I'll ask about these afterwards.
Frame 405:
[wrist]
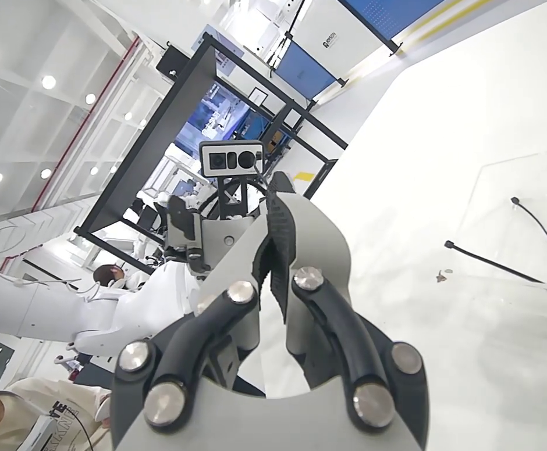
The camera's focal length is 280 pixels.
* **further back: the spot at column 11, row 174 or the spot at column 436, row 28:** the spot at column 11, row 174
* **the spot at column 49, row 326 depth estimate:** 0.46 metres
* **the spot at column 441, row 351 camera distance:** 0.20 metres
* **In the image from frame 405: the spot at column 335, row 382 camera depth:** 0.06 metres
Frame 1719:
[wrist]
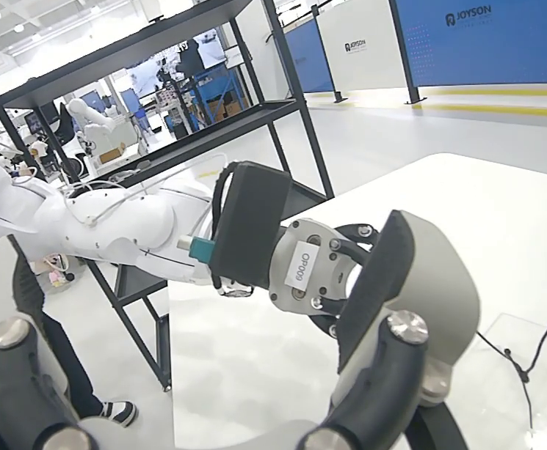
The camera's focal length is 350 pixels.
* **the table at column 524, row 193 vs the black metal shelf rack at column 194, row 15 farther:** the black metal shelf rack
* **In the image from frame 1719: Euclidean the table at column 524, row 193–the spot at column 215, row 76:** 2.70 metres
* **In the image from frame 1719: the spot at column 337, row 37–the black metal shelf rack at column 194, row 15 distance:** 2.04 metres
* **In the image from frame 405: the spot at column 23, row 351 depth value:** 3.60 metres
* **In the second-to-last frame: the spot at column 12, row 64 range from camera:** 3.05 metres
